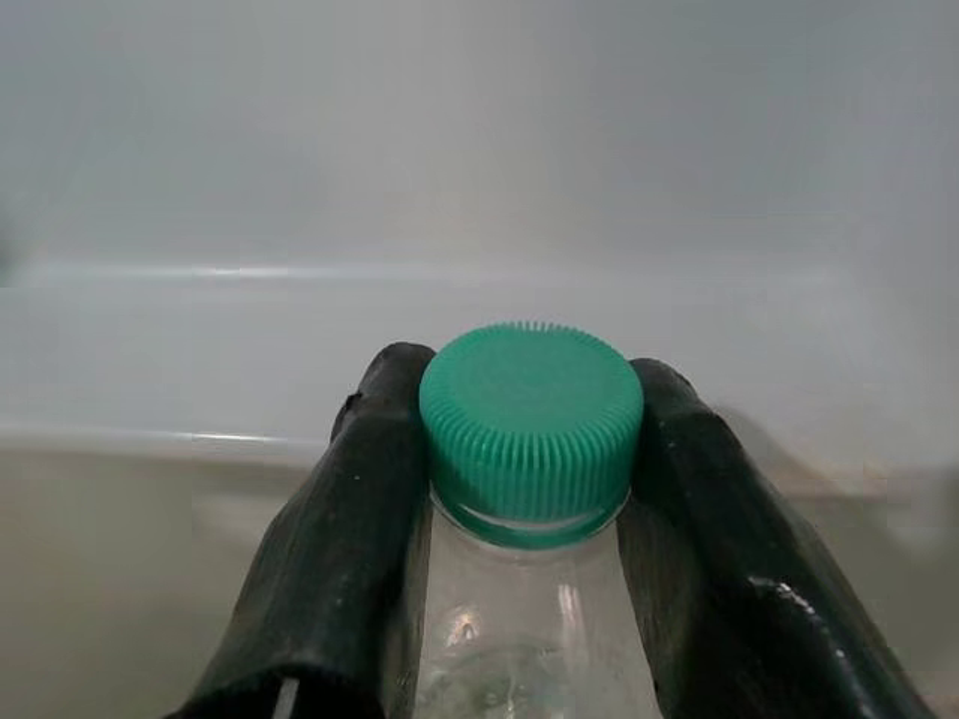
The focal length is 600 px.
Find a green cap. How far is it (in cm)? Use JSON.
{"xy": [531, 405], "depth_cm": 7.8}
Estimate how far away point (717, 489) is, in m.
0.06
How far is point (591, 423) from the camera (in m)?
0.08
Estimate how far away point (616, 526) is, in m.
0.09
